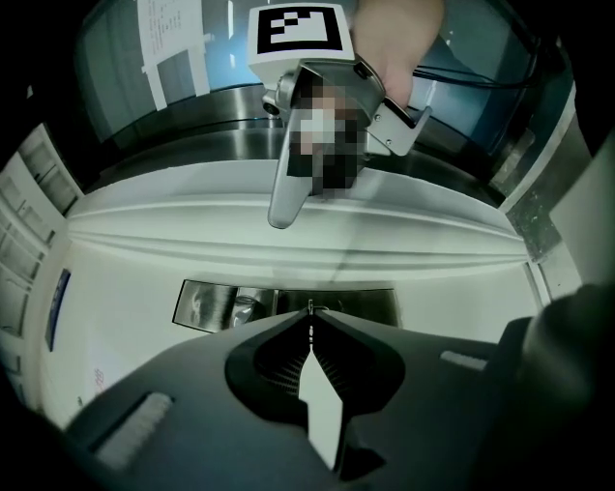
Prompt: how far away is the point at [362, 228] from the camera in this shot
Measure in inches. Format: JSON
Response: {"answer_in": 8.2}

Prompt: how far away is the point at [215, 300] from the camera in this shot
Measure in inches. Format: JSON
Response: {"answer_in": 7.0}

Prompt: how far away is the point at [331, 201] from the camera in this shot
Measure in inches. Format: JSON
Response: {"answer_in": 8.8}

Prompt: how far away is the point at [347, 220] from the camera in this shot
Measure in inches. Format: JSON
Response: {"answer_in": 8.3}

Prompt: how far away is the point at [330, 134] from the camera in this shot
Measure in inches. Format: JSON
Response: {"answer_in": 3.4}

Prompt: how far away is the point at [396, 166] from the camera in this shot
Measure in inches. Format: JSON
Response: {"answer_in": 13.1}

